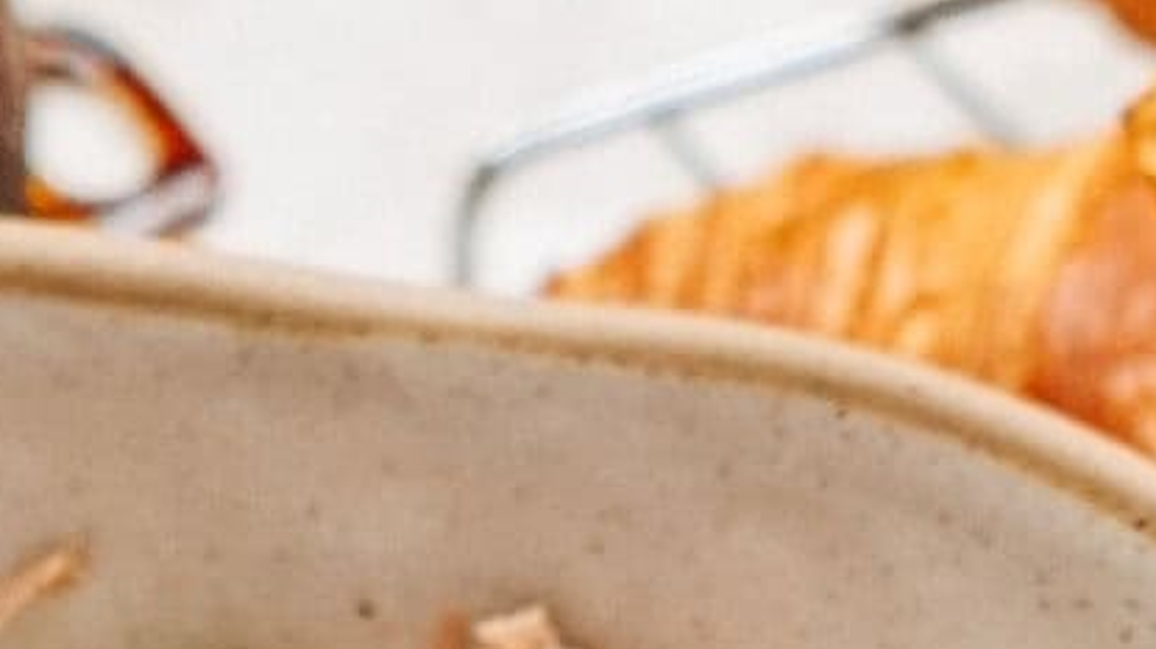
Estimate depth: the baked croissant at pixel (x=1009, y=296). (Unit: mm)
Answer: 672
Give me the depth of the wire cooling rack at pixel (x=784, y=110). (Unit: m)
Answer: 0.79
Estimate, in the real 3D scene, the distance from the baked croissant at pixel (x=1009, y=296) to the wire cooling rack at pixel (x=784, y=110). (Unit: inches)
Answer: 5
